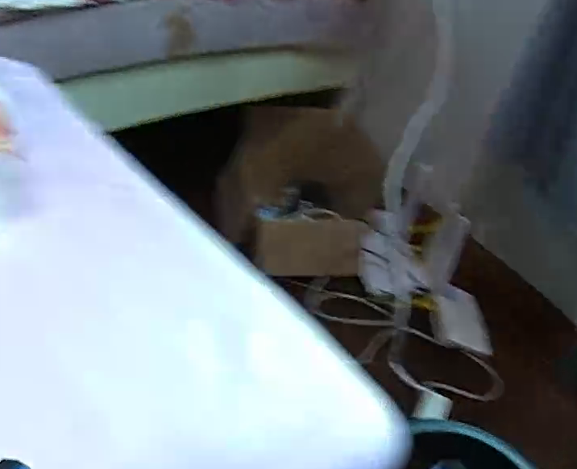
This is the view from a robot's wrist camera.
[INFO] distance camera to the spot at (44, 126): 32 cm.
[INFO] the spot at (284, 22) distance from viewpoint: 81 cm.
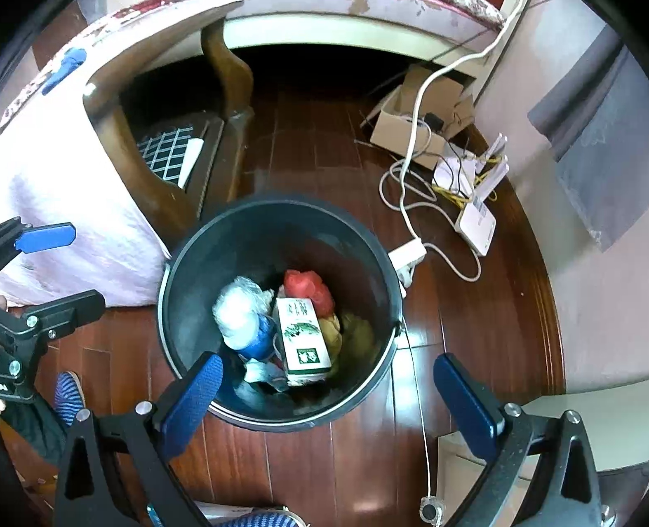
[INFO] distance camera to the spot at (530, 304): 51 cm.
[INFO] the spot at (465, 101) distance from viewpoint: 61 cm.
